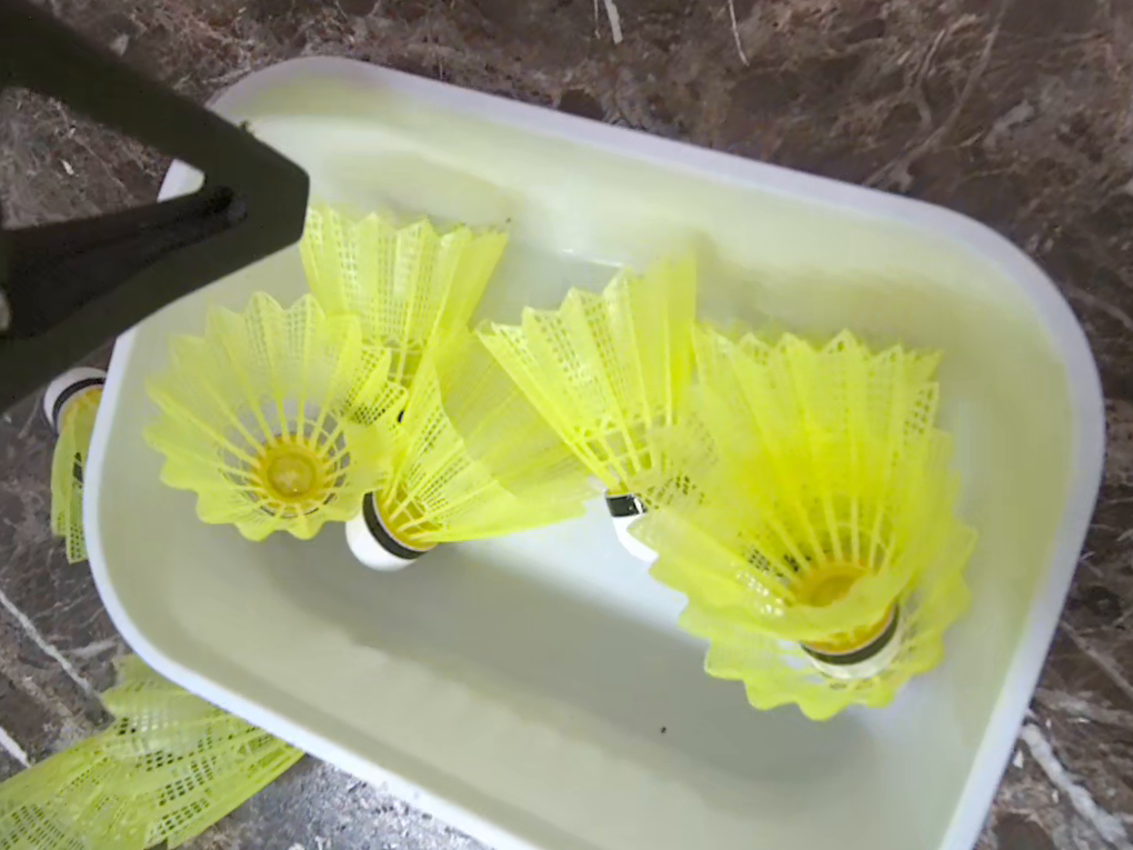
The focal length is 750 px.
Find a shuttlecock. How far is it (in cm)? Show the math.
Pixel: (279, 397)
Edges: (170, 364), (382, 470)
Size in pixels = √((382 − 170)² + (470 − 364)²) = 237 px
True size ≈ 6.7 cm
Depth = focal length × true size / size in pixels = 750 × 6.7 / 237 = 21.2 cm
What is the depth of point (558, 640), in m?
0.244
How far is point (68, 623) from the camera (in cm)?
29.7
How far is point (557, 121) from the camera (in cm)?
18.0
